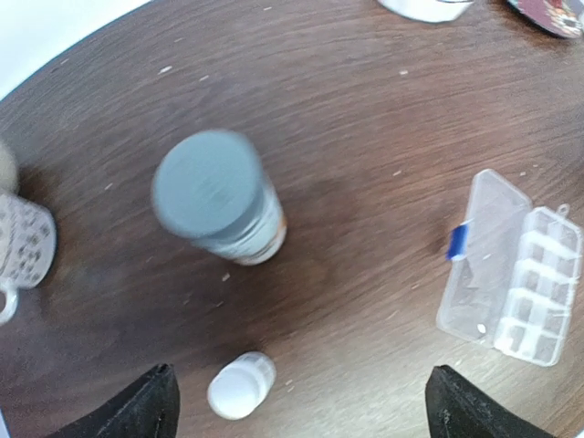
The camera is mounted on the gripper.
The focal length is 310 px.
Relative to my fingers, the small white bottle @ 242,385 is on my left.
Seen from the wrist camera, the grey cap @ 219,196 sits off the gripper axis vertically, at 2 in up.
In this image, the depth of the small white bottle @ 242,385 is roughly 6 in.
The grey cap @ 219,196 lies at roughly 5 in from the camera.
